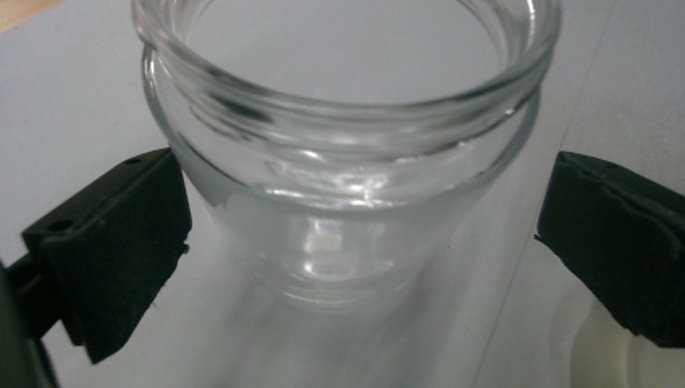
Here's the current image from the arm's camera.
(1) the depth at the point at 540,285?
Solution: 14.5 centimetres
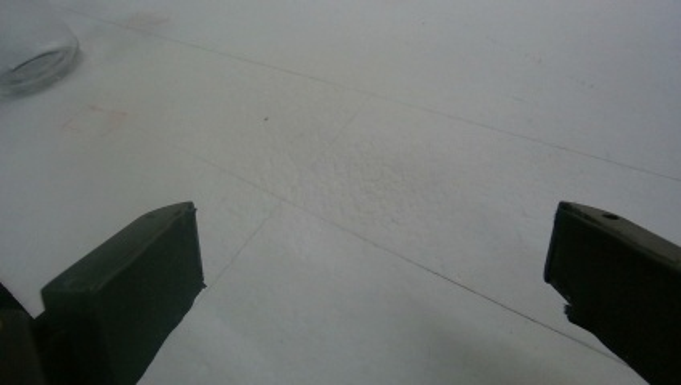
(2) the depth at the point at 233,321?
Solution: 15.0 centimetres
